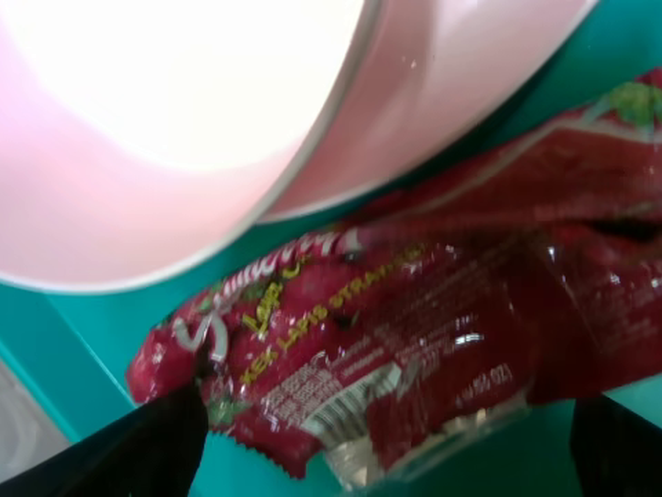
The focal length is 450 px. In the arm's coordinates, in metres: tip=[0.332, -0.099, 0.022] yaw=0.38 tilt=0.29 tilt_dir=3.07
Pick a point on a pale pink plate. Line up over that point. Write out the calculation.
Pale pink plate: pixel (458, 50)
Where the gripper would land: (394, 387)
Gap right in the image ≈ 0.010 m
Gap up in the image ≈ 0.071 m
Image right, in the arm's axes = (cos(yaw), sin(yaw)) = (cos(0.38), sin(0.38)) = (0.929, 0.371)
Image up, in the arm's axes = (-sin(yaw), cos(yaw)) = (-0.371, 0.929)
Move = gap right × image right + gap up × image up = 0.010 × (0.929, 0.371) + 0.071 × (-0.371, 0.929) = (-0.017, 0.070) m
New position = tip + move = (0.332, -0.099) + (-0.017, 0.070) = (0.315, -0.029) m
Length of the move = √((-0.017)² + 0.070²) = 0.072 m
Lined up already (within 0.02 m)? 0.072 ≥ 0.02, so no
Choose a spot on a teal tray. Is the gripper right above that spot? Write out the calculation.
Teal tray: pixel (65, 338)
Where the gripper would land: (394, 387)
Gap right in the image ≈ -0.115 m
Gap up in the image ≈ -0.014 m (measured parallel to the ground, though from here the point appears above the landing spot)
Image right, in the arm's axes = (cos(yaw), sin(yaw)) = (cos(0.38), sin(0.38)) = (0.929, 0.371)
Image up, in the arm's axes = (-sin(yaw), cos(yaw)) = (-0.371, 0.929)
Move = gap right × image right + gap up × image up = -0.115 × (0.929, 0.371) + (-0.014) × (-0.371, 0.929) = (-0.102, -0.056) m
New position = tip + move = (0.332, -0.099) + (-0.102, -0.056) = (0.230, -0.155) m
Length of the move = √((-0.102)² + (-0.056)²) = 0.116 m
Lined up (within 0.02 m)? 0.116 ≥ 0.02, so no
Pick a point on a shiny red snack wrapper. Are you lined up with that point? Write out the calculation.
Shiny red snack wrapper: pixel (611, 249)
Where the gripper would land: (394, 387)
Gap right in the image ≈ 0.039 m
Gap up in the image ≈ 0.038 m
Image right, in the arm's axes = (cos(yaw), sin(yaw)) = (cos(0.38), sin(0.38)) = (0.929, 0.371)
Image up, in the arm's axes = (-sin(yaw), cos(yaw)) = (-0.371, 0.929)
Move = gap right × image right + gap up × image up = 0.039 × (0.929, 0.371) + 0.038 × (-0.371, 0.929) = (0.022, 0.050) m
New position = tip + move = (0.332, -0.099) + (0.022, 0.050) = (0.354, -0.049) m
Length of the move = √(0.022² + 0.050²) = 0.055 m
Lined up (within 0.02 m)? 0.055 ≥ 0.02, so no
